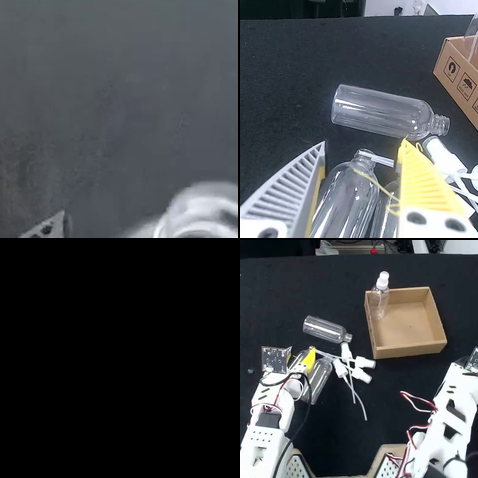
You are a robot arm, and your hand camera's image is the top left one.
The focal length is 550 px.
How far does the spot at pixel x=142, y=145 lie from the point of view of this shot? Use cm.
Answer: Around 23.0 centimeters
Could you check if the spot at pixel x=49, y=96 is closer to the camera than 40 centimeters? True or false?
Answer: True
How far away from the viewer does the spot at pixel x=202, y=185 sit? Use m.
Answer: Around 0.218 meters
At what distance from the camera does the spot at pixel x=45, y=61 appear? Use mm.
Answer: Around 257 millimeters
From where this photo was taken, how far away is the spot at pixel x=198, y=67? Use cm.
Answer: Around 26.5 centimeters
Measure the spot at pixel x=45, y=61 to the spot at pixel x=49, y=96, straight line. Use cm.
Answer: Around 2.2 centimeters
